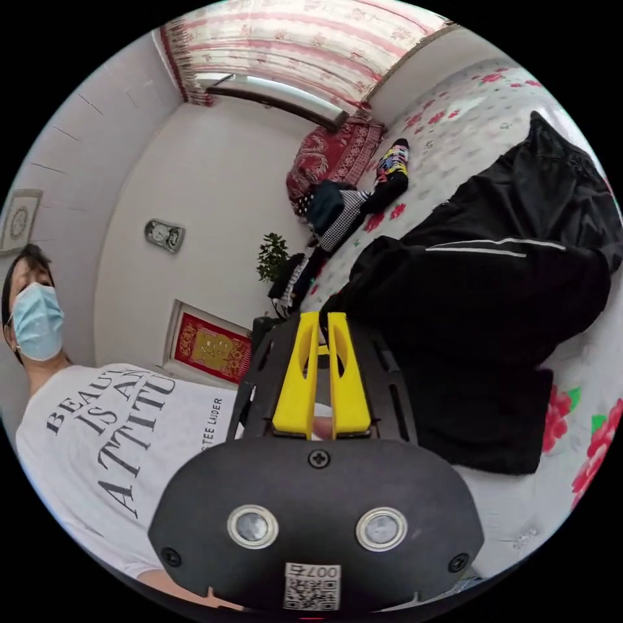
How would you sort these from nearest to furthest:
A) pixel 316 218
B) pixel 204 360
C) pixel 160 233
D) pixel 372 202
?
pixel 372 202 < pixel 316 218 < pixel 160 233 < pixel 204 360

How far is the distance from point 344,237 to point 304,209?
0.798 meters

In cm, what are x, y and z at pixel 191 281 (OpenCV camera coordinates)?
(-114.9, -34.6, 147.5)

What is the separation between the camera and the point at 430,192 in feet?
1.195

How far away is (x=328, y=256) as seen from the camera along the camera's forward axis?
3.148 ft

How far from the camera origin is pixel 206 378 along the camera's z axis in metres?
1.872

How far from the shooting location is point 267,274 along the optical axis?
4.231 ft

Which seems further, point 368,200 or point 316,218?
point 316,218

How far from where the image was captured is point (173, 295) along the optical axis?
146.4cm

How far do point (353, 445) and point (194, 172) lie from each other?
2.110 meters

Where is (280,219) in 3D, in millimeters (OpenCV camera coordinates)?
(-296, -896, 1508)

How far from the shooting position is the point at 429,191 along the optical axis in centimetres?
36.9

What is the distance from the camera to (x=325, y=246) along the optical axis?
87.2 cm

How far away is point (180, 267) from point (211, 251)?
1.121ft

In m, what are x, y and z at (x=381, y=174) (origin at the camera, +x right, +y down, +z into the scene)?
(0.268, -0.558, 0.552)

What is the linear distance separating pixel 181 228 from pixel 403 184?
1.763m

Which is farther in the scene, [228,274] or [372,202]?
[228,274]

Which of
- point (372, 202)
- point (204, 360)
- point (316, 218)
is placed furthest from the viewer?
point (204, 360)

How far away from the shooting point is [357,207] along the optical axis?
27.21 inches

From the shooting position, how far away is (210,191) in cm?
127.0

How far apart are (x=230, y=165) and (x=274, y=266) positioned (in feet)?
3.731

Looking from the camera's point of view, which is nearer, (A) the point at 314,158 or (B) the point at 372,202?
(B) the point at 372,202

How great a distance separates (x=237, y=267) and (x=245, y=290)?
230 mm
